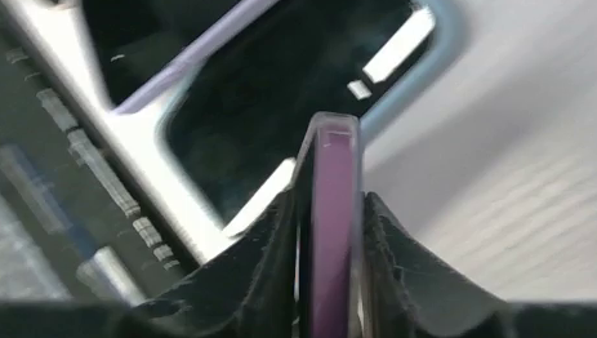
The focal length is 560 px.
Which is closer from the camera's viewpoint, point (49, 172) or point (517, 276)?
point (517, 276)

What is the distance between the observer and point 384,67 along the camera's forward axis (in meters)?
0.198

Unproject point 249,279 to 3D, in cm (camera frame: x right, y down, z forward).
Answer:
(-0.7, 1.7, 8.9)

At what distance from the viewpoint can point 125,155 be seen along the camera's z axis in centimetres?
31.7

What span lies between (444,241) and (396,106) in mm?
58

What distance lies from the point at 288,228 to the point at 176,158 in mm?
172

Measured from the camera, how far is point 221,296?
0.081 m

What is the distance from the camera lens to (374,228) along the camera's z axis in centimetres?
11.3

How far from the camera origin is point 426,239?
223 millimetres

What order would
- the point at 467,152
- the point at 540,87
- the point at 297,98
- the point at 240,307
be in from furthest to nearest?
the point at 297,98 > the point at 467,152 > the point at 540,87 > the point at 240,307

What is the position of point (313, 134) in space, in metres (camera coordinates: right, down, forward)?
(0.004, -0.008, 0.132)

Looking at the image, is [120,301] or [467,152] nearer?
[467,152]

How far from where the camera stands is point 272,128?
23.7 centimetres

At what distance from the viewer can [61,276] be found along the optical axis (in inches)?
15.47

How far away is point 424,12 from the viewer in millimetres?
183

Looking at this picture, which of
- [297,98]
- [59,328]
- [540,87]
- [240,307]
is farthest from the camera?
[297,98]

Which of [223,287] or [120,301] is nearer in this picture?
[223,287]

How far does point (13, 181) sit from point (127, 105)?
0.172 metres

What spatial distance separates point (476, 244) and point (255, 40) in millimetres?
119

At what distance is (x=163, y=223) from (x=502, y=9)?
21.7cm

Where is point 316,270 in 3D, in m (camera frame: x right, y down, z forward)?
(0.004, 0.020, 0.111)

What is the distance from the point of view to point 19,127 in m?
0.365

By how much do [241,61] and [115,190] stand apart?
0.458 ft
